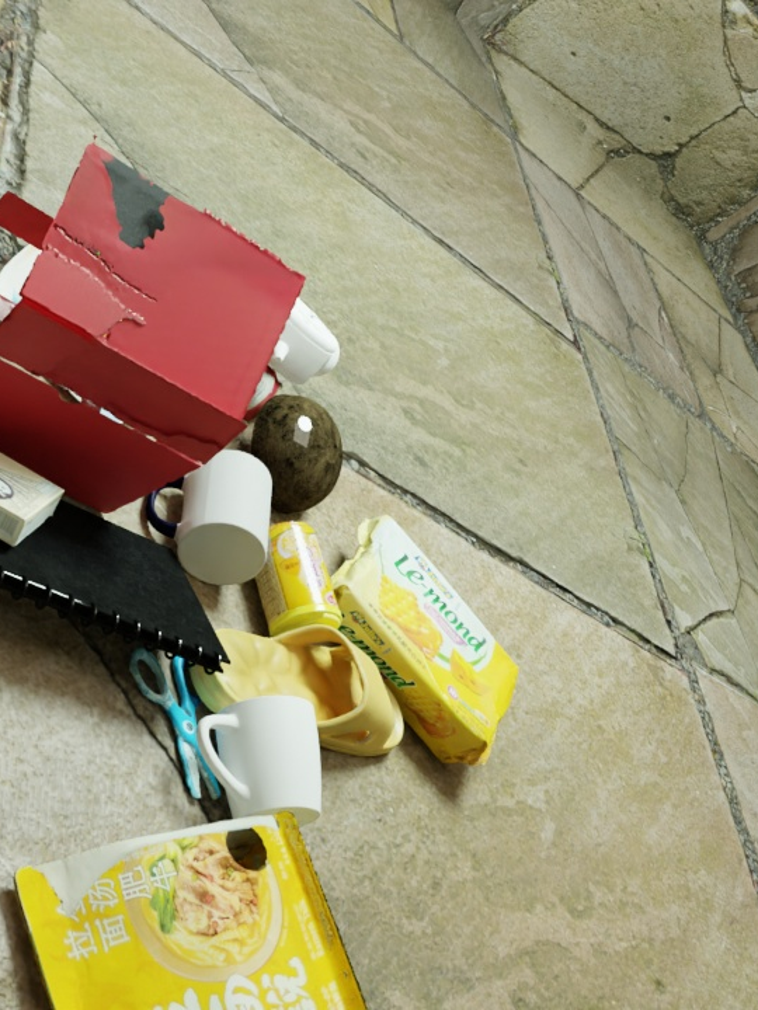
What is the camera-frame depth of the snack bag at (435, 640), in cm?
127.9
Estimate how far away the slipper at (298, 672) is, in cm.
112.7
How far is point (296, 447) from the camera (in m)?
1.262
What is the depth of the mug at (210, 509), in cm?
115.9
